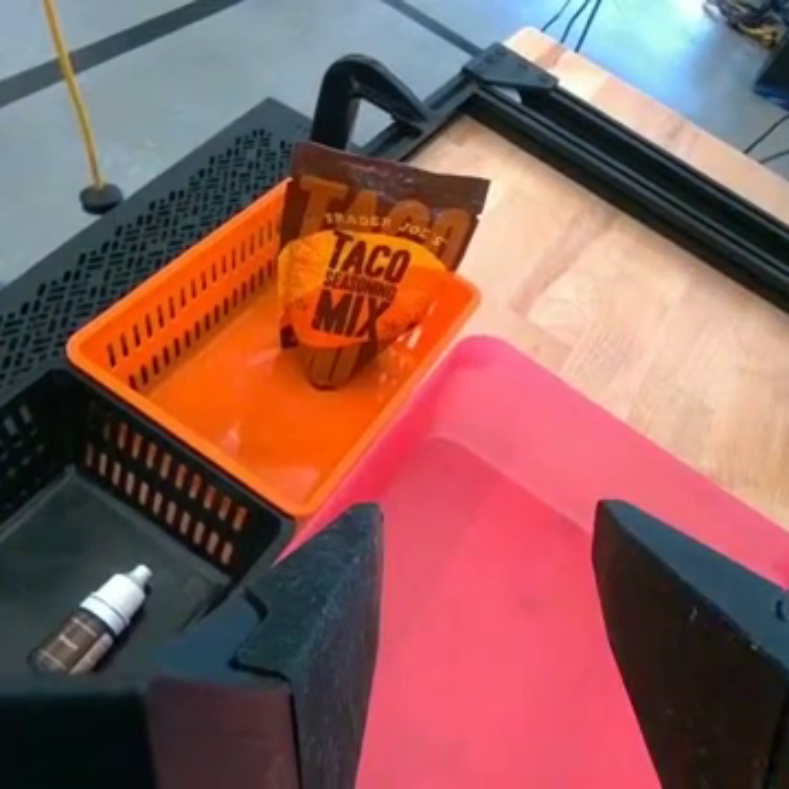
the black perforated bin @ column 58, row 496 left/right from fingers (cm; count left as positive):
15.4
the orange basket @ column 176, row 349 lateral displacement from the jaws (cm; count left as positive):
12.1
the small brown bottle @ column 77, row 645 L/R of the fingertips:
left
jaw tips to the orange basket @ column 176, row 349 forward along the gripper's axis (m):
0.215
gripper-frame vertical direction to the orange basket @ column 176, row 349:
down
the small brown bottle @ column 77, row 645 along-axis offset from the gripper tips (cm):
10.0
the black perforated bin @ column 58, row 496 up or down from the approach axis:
down
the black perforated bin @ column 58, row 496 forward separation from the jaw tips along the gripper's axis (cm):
15.4
